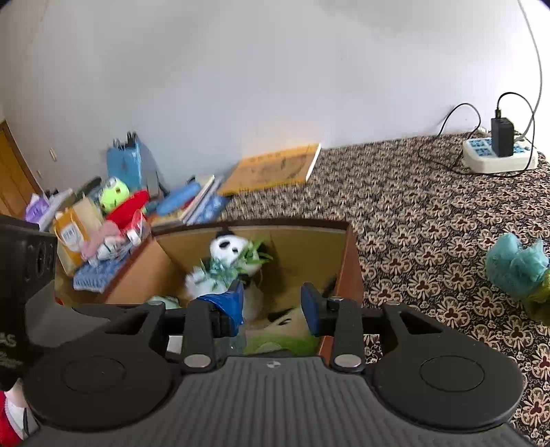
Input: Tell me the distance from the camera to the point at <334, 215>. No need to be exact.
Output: about 0.45 meters
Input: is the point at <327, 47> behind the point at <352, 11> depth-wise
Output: yes
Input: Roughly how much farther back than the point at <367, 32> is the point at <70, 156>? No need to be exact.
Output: about 0.70 meters
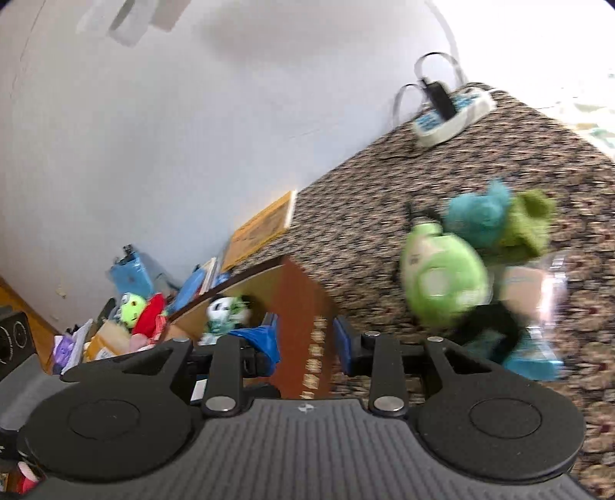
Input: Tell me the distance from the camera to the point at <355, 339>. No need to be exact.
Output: about 0.10 meters
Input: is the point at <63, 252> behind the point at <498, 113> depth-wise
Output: yes
